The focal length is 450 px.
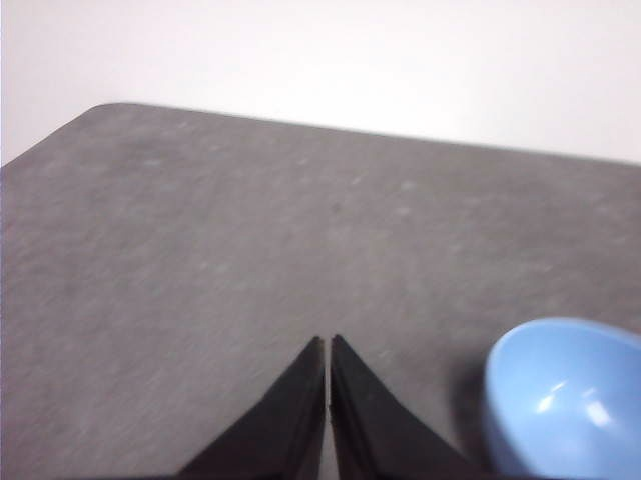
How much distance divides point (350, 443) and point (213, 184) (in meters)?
0.441

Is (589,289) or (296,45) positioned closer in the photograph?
(589,289)

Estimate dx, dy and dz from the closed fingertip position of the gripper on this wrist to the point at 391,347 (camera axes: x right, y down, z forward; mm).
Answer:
(43, 45, 193)

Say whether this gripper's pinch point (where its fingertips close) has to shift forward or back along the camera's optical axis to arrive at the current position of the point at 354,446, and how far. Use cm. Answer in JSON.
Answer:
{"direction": "back", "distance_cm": 4.2}

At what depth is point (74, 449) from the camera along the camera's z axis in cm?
22.3

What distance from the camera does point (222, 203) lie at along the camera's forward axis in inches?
18.13

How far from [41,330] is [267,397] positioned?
25.8 centimetres

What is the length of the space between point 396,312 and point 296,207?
0.178 metres

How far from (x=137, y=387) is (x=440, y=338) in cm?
20.4

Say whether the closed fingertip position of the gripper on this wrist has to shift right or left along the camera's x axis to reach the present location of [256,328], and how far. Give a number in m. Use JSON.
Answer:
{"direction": "left", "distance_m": 0.050}

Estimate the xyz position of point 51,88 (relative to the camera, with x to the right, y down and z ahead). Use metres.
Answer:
(-0.403, -0.222, 0.666)

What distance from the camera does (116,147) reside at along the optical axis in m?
0.544

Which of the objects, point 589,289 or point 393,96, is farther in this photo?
point 393,96

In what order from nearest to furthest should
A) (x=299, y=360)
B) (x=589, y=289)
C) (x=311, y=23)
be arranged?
(x=299, y=360), (x=589, y=289), (x=311, y=23)

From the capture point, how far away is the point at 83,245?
0.367 metres

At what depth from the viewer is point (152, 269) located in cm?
35.4

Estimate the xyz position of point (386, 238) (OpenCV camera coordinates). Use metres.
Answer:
(0.057, -0.002, 0.447)

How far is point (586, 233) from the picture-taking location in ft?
1.709

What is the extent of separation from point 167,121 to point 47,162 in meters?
0.195

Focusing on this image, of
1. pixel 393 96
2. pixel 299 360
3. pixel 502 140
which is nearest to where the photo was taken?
pixel 299 360

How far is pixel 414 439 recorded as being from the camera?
0.243 feet

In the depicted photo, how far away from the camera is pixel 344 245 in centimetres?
42.4

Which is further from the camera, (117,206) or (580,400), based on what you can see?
(117,206)

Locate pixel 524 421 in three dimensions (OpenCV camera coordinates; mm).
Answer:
(119, 110, 277)

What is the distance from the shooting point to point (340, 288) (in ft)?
1.202

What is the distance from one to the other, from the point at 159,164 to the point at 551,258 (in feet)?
1.425

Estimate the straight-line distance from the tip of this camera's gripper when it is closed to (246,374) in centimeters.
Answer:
17.1
